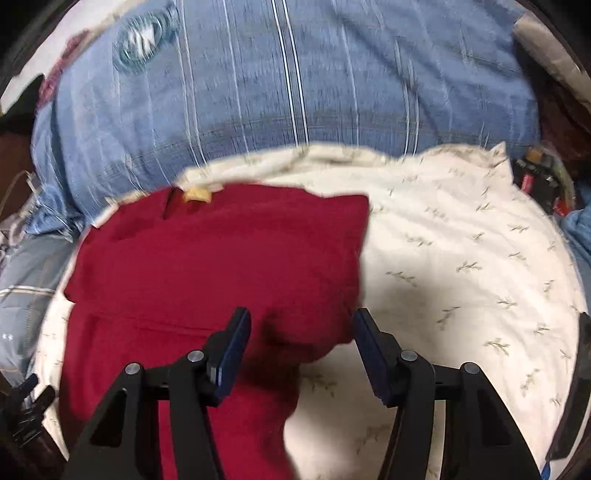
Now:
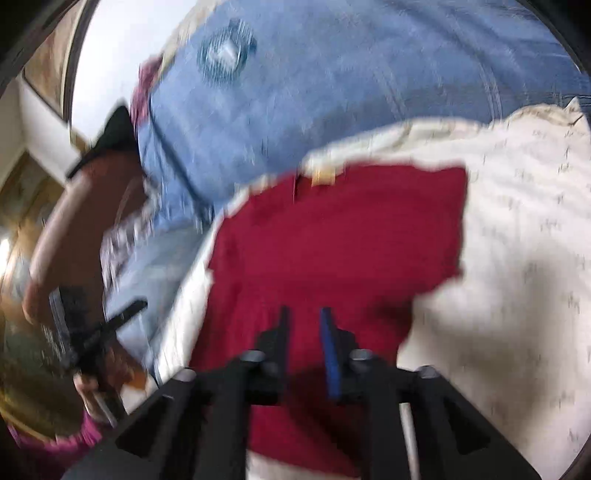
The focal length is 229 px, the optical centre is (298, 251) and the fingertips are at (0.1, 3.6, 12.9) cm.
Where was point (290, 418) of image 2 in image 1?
out of view
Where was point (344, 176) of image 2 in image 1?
[222, 194]
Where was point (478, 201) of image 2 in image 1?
[380, 232]
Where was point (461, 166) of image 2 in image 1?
[363, 195]
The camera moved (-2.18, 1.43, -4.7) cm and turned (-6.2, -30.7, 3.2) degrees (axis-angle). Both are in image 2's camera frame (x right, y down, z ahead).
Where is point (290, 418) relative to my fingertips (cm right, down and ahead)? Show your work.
In image 1: out of view, so can't triangulate
Depth ~ 16.3 cm
Right of the camera ~ -0.7 cm
Down from the camera ~ 14.9 cm
Offset = (right, down, depth) - fingertips = (-0.7, 14.9, 16.3) - (0.1, 3.6, 12.9) = (-0.8, 11.3, 3.4) cm
Between the fingers? no
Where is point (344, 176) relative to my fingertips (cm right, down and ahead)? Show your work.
In image 1: (222, 194)
Lens distortion: small
Without the rotation = (222, 194) rotated by (6.2, 30.7, -3.2) degrees = (344, 170)
Disparity in y = 170 - 176 = -6 px, too small to triangulate
Depth ~ 33.4 cm
Right of the camera ~ 7.1 cm
Down from the camera ~ -11.5 cm
Offset = (right, down, depth) - fingertips = (7.1, -11.5, 33.4) - (0.1, 3.6, 12.9) = (7.0, -15.1, 20.5) cm
Between the fingers? no
